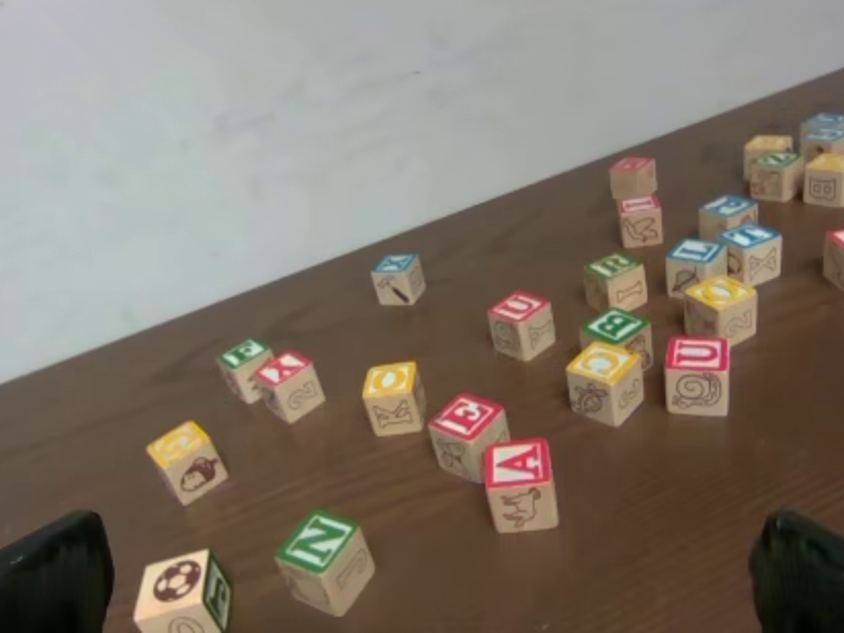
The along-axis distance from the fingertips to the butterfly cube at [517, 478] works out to 17cm.
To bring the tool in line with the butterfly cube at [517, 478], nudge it right.
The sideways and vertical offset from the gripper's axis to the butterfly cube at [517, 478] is 4cm right and 13cm down.
